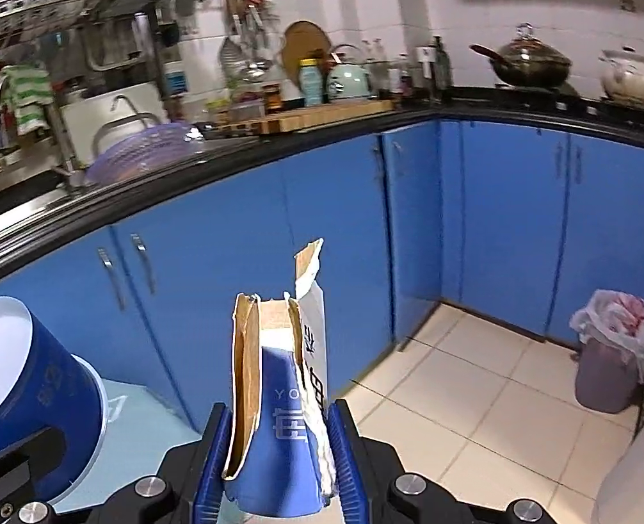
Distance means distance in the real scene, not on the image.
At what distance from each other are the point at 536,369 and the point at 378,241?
701 millimetres

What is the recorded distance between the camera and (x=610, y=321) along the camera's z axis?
2.910 ft

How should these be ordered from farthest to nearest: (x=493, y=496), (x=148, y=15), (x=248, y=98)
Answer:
(x=248, y=98) → (x=148, y=15) → (x=493, y=496)

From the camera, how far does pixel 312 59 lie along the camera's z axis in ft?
4.651

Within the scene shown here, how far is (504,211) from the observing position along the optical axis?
1.216 m

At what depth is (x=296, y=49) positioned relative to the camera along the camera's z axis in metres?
1.399

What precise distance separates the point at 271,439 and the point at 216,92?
50.74 inches

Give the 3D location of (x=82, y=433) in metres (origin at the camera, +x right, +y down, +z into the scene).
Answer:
(-0.096, 0.067, 0.126)

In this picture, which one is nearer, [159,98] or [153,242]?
[153,242]

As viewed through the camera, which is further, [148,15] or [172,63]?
[172,63]

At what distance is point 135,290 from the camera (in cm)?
61.7

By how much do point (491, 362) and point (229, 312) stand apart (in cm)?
92.2

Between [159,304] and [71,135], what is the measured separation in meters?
0.580

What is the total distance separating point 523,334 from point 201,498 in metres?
1.512

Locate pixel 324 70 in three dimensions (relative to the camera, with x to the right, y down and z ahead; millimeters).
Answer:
(28, -769, 1450)

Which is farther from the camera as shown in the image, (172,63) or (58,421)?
(172,63)

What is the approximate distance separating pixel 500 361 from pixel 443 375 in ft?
0.728

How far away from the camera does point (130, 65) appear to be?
3.218ft

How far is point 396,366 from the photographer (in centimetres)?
128.1

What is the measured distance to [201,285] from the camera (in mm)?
719

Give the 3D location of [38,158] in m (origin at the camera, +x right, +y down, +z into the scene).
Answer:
(-0.755, -0.313, 0.846)

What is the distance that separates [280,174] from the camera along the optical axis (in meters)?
0.809

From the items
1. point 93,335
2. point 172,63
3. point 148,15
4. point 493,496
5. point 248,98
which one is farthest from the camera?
point 248,98
